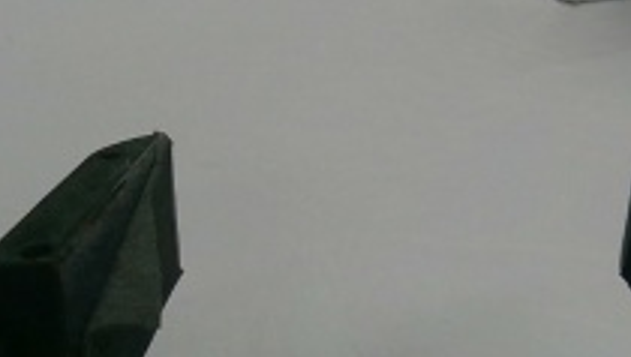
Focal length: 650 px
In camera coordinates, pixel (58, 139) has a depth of 9.2in.
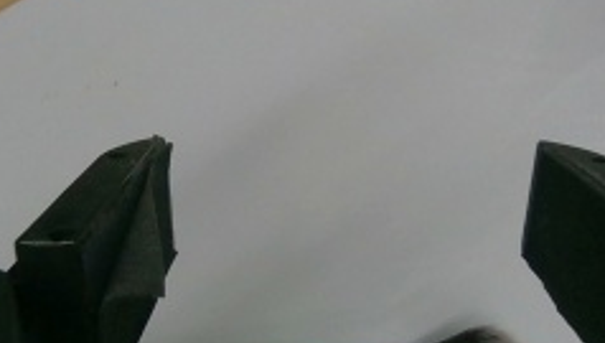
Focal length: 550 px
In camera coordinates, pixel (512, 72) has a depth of 9.8in.
